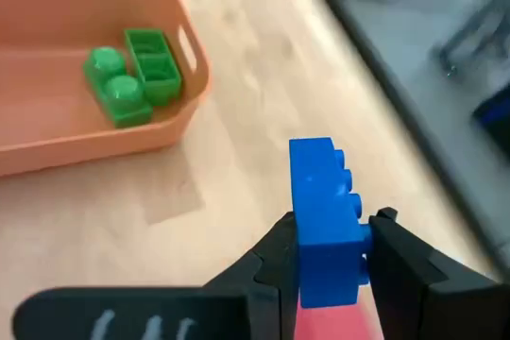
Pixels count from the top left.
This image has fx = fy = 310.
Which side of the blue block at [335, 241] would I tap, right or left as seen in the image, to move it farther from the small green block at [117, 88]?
left

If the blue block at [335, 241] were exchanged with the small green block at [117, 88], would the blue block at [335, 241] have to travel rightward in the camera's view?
no

